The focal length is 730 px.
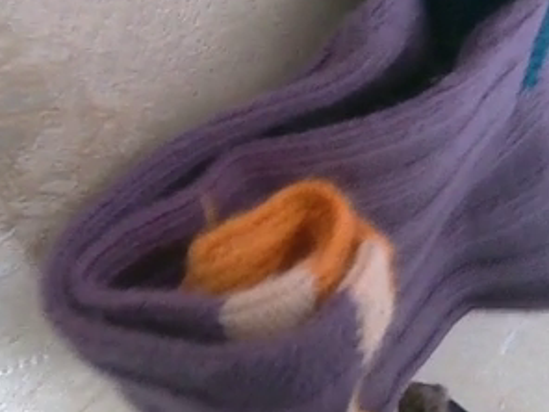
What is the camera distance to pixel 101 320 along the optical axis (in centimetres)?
9.4

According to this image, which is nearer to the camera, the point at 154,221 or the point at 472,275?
the point at 154,221

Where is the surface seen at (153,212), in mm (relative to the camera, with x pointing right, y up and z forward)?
(-17, -1, 101)

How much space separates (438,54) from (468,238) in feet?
0.14

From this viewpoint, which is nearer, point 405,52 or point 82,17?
point 82,17

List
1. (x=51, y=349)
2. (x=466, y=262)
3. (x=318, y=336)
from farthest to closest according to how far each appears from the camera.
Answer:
1. (x=466, y=262)
2. (x=51, y=349)
3. (x=318, y=336)

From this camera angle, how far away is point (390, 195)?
116mm

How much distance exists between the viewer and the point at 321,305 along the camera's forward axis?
0.09 metres

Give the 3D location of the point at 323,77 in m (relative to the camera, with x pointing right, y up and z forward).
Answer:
(0.007, 0.019, 0.110)

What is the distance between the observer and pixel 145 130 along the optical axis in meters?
0.11

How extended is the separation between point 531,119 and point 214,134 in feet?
0.21

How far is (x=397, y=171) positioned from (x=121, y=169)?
0.139 ft

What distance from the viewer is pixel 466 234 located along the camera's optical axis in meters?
0.15

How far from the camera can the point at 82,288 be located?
0.10 metres

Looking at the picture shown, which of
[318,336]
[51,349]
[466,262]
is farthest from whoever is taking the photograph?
[466,262]

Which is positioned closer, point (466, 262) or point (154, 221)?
point (154, 221)

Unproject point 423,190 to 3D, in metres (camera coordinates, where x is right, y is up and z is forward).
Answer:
(0.024, 0.003, 0.120)

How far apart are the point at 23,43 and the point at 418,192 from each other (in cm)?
6.5

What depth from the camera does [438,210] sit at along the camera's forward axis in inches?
5.06

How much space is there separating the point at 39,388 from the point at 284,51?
6.7cm

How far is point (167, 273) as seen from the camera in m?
0.10

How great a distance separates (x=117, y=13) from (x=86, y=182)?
0.082ft

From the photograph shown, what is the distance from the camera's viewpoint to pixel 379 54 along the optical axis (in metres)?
0.11
